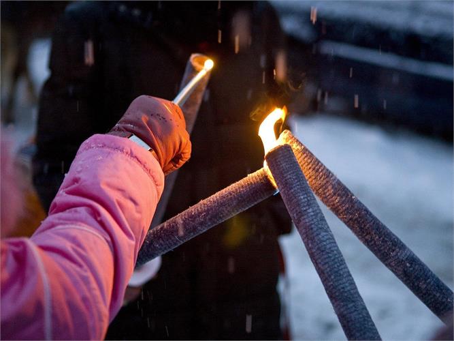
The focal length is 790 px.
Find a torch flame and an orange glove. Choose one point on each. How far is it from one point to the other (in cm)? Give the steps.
Torch flame: at (270, 128), depth: about 104.3 cm
Orange glove: at (157, 129), depth: about 106.1 cm
Gap in the image plane: about 15.2 cm
Depth gap = 106.1 - 104.3 = 1.8 cm
Straight-line distance = sqrt(gap in the image plane^2 + depth gap^2) = sqrt(15.2^2 + 1.8^2) = 15.3 cm
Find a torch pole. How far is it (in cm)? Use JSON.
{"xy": [190, 114], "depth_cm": 124.6}
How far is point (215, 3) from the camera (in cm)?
163.9
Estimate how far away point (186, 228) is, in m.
0.980
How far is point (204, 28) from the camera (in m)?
1.636
